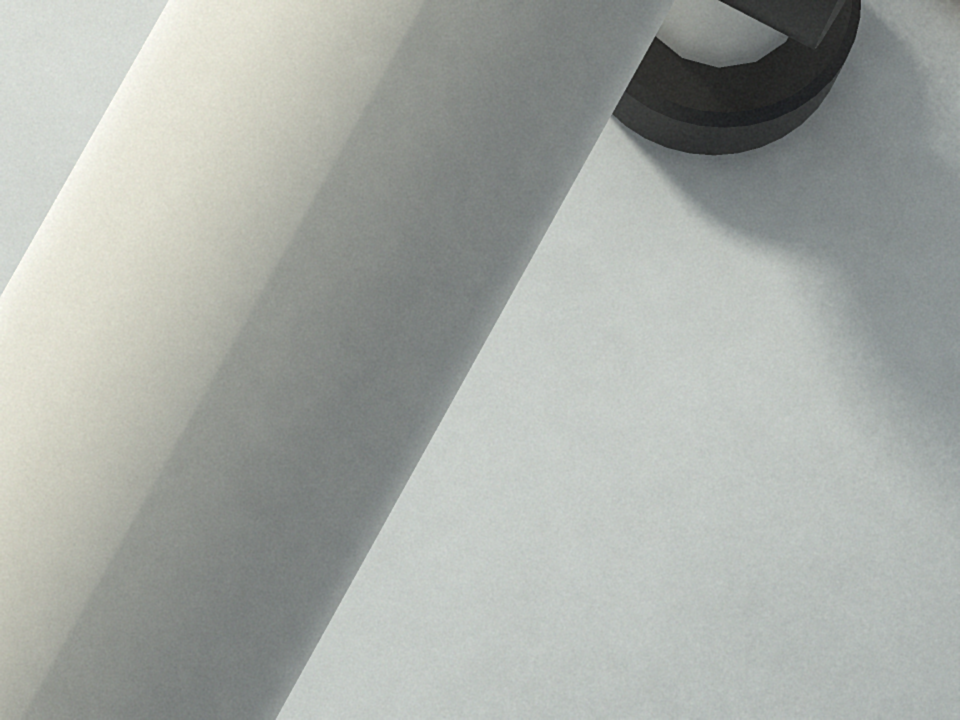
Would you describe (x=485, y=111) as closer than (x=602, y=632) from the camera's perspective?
Yes

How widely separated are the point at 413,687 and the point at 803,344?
7.19 inches

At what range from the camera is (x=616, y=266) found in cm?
57.0

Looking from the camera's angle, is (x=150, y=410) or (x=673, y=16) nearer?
(x=150, y=410)

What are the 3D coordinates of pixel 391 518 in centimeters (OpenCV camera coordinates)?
(-3.1, 5.5, 55.0)

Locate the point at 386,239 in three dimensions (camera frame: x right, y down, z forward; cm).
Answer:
(-1.1, -1.4, 18.8)

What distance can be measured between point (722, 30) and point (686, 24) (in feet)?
0.042

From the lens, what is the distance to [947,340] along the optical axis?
56.3 cm

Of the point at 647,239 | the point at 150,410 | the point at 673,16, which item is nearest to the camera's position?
the point at 150,410

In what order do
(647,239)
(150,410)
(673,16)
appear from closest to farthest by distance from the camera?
(150,410) → (673,16) → (647,239)

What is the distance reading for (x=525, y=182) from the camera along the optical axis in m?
0.198

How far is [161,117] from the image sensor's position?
19.1 cm

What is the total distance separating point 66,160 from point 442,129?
1.387ft

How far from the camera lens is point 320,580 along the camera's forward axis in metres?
0.199

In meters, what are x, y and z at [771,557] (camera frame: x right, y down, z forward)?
(0.101, 0.068, 0.545)

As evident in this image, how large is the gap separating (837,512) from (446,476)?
13.7 centimetres

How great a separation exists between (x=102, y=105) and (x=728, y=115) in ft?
0.754

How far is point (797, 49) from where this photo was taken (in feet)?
1.809

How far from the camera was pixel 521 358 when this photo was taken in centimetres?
56.3

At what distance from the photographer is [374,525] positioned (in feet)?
0.678

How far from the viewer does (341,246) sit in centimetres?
18.6

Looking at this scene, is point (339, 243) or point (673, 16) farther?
point (673, 16)

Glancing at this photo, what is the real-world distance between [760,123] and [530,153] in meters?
0.369
